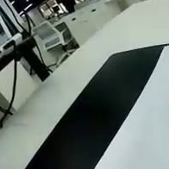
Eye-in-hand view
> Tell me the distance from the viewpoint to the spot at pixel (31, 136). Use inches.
~10.0in
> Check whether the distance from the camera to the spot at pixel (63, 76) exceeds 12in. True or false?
true
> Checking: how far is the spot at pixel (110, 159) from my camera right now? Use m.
~0.145m
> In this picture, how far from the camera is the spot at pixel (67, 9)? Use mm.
~4611mm
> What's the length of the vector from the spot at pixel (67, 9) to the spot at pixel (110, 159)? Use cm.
~496.6cm
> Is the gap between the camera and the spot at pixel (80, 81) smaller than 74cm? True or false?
true
